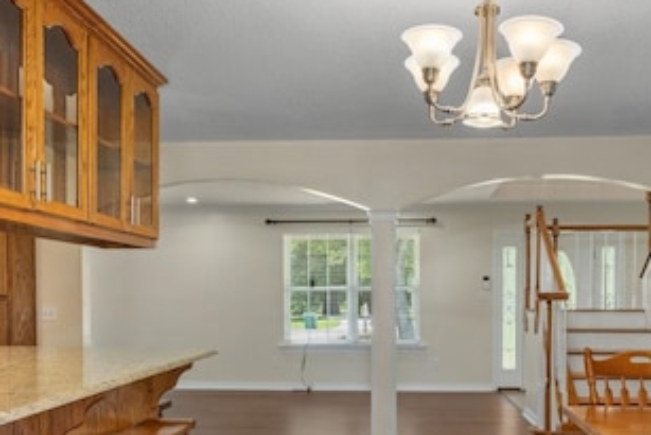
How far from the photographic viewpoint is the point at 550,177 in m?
4.46

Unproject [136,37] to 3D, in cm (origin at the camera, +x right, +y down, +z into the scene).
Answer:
(-78, -74, 289)

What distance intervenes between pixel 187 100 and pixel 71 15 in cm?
126

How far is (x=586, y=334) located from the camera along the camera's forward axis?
4.94 metres

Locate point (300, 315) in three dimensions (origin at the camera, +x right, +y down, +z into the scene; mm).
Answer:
(-289, 1166, 7670)

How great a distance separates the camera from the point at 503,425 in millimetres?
5363

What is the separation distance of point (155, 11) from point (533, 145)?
8.96ft

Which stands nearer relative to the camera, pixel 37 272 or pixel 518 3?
pixel 518 3

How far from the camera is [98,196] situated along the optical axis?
9.15ft

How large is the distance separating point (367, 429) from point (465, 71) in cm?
326

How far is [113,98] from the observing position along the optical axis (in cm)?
293

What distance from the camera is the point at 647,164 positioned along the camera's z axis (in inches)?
169

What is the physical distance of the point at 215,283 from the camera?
25.3 feet

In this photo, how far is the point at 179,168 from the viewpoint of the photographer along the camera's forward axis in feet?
15.6

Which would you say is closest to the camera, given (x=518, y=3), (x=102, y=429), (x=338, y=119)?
(x=518, y=3)

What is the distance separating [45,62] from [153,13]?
46 centimetres

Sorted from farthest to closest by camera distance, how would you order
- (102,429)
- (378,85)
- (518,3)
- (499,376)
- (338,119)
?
(499,376) → (338,119) → (378,85) → (102,429) → (518,3)

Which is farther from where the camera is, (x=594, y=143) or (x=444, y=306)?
(x=444, y=306)

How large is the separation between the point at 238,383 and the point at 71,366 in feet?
15.9

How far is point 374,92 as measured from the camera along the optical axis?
356 cm

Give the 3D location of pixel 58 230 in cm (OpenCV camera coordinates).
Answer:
(-103, 6, 263)

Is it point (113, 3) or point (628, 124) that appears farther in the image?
point (628, 124)

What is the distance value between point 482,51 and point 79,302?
12.1ft
